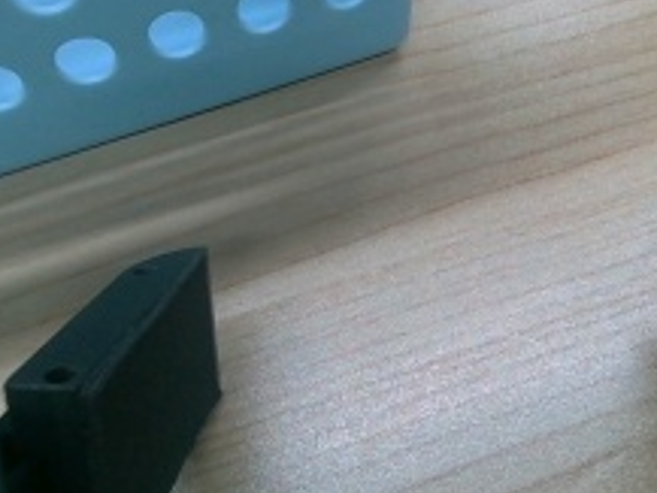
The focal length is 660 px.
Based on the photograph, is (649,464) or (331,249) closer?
(649,464)

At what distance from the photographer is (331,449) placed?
10.0 centimetres

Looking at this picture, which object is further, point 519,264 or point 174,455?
point 519,264

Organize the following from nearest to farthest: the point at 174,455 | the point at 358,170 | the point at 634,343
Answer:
1. the point at 174,455
2. the point at 634,343
3. the point at 358,170

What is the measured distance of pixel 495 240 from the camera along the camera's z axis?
0.114 m

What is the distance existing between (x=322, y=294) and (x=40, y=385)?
56 mm

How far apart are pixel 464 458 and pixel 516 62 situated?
8.1cm

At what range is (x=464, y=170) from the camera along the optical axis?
0.122 metres

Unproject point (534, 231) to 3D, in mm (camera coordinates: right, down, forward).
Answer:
(37, -3, 114)

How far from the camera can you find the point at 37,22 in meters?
0.101

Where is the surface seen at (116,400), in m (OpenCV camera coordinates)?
(-0.021, 0.015, 0.067)

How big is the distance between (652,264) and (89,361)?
9.1cm

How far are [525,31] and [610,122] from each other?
0.093 feet

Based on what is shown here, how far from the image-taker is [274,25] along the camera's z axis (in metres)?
0.118

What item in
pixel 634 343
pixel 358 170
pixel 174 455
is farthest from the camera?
pixel 358 170

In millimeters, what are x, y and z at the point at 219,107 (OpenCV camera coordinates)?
(-21, -28, 133)

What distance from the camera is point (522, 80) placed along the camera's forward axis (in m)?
0.131

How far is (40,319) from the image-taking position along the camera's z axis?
115 millimetres

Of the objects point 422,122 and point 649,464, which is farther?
point 422,122

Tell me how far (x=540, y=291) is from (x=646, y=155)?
37 mm

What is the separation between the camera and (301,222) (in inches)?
4.71

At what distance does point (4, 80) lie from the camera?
10.9 centimetres

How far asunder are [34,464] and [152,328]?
17 millimetres
